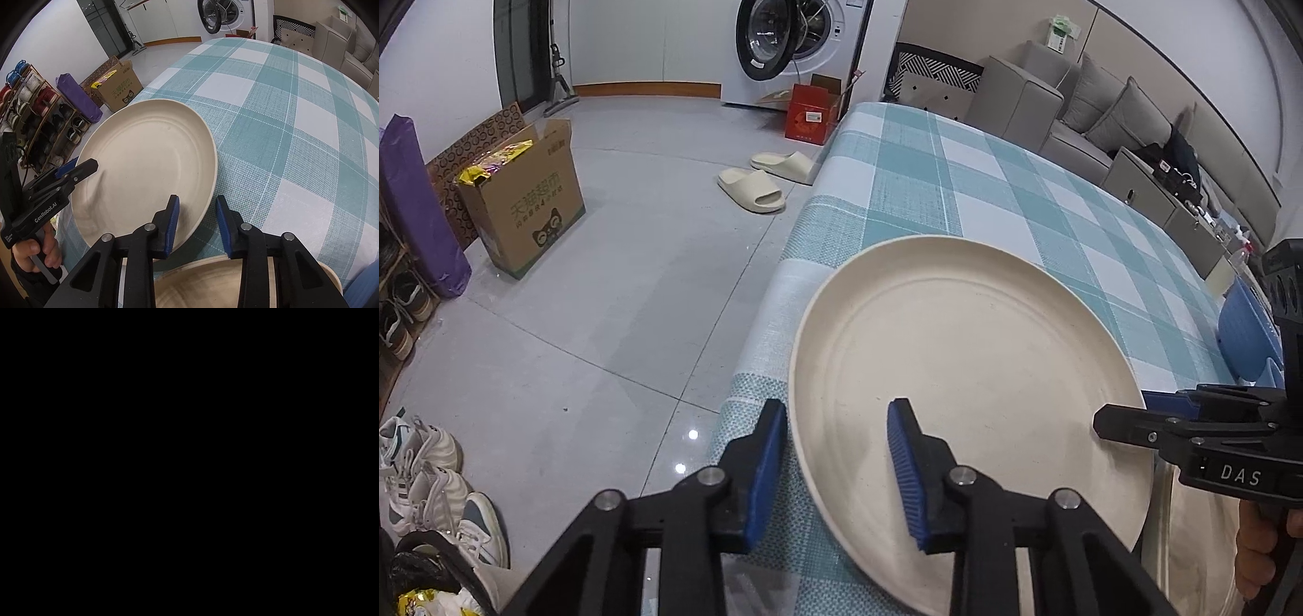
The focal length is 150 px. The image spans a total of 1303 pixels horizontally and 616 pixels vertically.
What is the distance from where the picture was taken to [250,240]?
65mm

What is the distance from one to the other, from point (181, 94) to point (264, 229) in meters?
0.212

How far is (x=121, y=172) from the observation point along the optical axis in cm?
16.4

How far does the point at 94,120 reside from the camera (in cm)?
99.3

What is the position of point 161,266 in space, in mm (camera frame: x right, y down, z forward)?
(-34, 101, 114)

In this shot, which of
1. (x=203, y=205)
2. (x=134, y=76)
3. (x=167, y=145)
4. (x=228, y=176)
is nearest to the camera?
(x=203, y=205)

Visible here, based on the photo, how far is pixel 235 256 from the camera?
0.064 m

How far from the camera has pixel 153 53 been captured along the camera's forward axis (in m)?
1.471

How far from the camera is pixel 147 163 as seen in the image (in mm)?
161

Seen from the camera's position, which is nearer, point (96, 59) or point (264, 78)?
point (264, 78)

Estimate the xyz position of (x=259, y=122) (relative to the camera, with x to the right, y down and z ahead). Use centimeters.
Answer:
(7.6, -5.1, 16.0)

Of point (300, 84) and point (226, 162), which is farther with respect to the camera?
point (300, 84)

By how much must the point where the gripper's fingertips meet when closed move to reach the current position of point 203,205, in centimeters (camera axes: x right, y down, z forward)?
(0.4, -0.4, -1.8)

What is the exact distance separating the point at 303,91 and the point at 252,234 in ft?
0.787

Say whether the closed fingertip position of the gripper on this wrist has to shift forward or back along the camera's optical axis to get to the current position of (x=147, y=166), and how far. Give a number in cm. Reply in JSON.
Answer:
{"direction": "forward", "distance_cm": 3.0}

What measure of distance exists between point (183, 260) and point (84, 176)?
14.9 cm

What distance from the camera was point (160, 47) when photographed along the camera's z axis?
1.558m

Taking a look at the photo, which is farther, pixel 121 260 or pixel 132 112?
pixel 132 112

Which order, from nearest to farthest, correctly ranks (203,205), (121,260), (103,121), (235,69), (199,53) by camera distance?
(121,260) < (203,205) < (235,69) < (199,53) < (103,121)

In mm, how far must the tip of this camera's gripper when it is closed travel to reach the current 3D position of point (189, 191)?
15

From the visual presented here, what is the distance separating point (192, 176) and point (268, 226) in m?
0.088

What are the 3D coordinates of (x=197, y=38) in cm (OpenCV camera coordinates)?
(1.5, -157.9, 132.5)

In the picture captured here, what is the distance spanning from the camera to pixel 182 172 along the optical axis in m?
0.148

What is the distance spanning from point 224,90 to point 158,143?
0.126 meters

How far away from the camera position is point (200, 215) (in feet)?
0.340

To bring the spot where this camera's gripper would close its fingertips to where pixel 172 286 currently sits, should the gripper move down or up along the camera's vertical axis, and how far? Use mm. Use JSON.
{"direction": "down", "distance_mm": 67}

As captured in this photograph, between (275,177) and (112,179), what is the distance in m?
0.188
